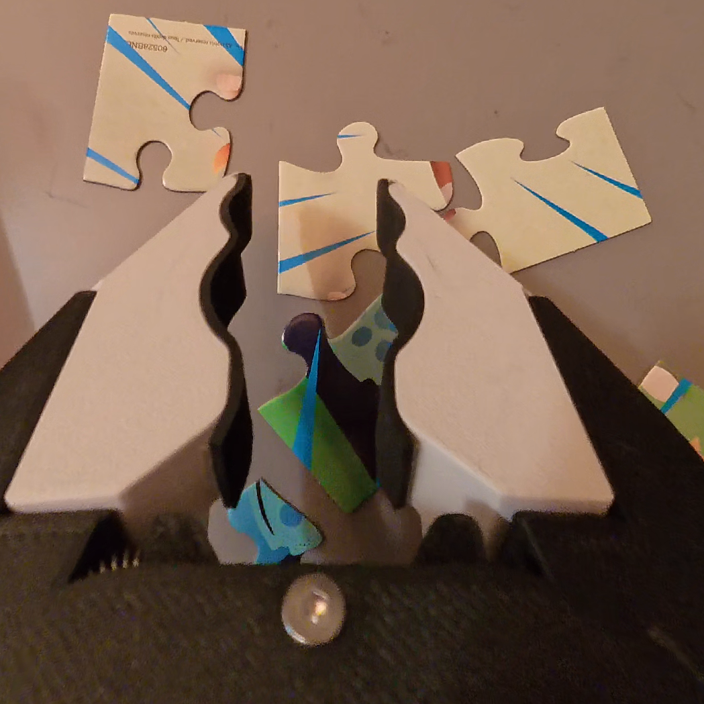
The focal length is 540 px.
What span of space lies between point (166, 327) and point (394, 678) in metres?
0.057

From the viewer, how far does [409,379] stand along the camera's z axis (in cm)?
8.1

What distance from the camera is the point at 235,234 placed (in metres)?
0.106

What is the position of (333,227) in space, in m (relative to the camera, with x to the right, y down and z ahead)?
(-0.007, -0.043, 0.175)

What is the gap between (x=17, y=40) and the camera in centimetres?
15.7

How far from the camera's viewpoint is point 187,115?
16.6 centimetres

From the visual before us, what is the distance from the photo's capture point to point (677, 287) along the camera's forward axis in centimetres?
19.1

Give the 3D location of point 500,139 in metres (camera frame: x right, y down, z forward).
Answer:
(0.052, -0.075, 0.180)

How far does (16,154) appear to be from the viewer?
16.0 cm

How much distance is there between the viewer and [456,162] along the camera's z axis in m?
0.179

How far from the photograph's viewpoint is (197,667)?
52mm

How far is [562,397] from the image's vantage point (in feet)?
0.264

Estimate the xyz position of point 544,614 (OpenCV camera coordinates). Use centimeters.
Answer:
(1.7, 2.3, 5.7)
